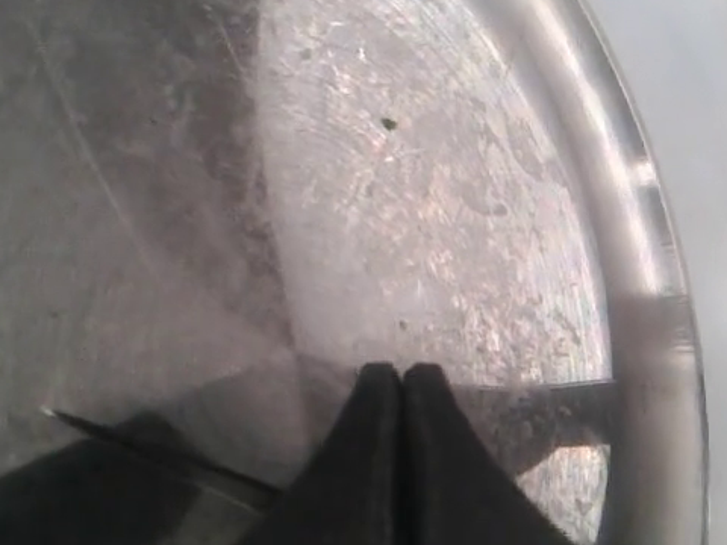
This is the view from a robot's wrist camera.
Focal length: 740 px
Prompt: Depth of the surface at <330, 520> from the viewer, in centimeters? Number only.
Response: 7.7

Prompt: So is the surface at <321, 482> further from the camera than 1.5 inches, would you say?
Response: yes

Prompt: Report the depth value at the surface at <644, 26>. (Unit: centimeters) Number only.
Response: 25.1

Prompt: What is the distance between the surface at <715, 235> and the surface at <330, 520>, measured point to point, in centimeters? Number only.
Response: 22.7

